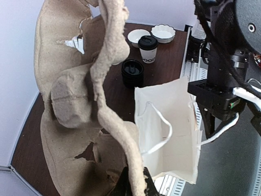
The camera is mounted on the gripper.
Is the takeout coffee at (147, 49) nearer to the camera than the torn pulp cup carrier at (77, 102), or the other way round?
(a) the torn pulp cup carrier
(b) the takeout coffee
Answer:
(a)
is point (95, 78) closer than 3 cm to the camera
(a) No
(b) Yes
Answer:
(a)
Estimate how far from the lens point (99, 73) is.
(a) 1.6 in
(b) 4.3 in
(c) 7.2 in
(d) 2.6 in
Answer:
(d)
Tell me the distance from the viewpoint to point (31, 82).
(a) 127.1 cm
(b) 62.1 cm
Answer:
(b)
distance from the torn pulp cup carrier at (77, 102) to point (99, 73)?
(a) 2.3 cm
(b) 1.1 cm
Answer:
(a)
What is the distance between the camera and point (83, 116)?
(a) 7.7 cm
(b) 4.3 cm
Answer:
(a)
